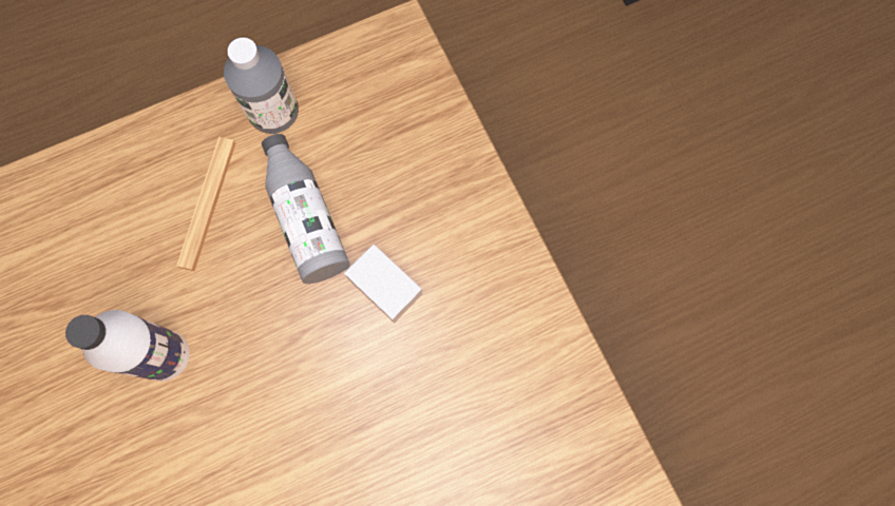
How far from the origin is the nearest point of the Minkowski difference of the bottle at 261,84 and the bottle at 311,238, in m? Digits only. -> 0.021
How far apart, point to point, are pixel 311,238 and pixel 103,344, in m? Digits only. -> 0.236
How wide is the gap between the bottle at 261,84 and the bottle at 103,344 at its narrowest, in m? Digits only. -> 0.262
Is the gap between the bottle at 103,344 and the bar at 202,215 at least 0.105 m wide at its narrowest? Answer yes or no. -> No
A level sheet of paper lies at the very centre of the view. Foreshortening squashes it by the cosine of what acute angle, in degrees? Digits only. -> 15
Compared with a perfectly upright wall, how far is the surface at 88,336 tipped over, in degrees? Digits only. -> 89
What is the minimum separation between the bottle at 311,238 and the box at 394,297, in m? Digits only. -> 0.005
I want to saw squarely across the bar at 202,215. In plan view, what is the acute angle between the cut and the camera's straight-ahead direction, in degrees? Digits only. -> 78
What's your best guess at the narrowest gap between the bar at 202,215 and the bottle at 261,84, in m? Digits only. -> 0.030
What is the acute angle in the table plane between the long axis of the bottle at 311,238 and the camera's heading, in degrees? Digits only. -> 25
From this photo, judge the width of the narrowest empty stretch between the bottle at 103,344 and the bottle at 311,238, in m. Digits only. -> 0.149
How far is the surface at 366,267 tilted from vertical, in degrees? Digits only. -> 90
